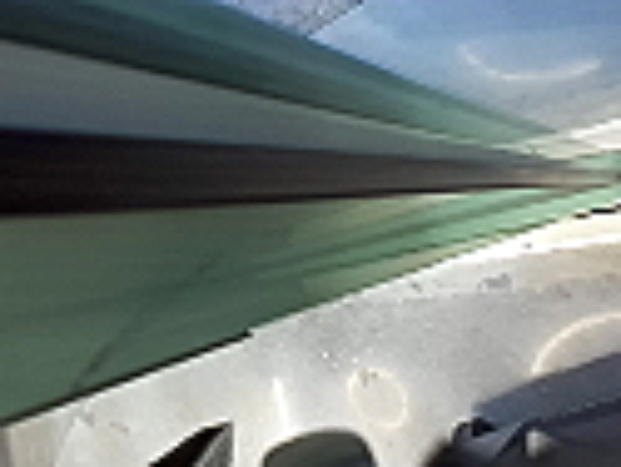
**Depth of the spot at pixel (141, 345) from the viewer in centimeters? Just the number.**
16.0

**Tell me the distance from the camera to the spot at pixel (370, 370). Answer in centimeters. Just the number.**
116.5

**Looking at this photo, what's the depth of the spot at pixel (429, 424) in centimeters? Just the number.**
108.5

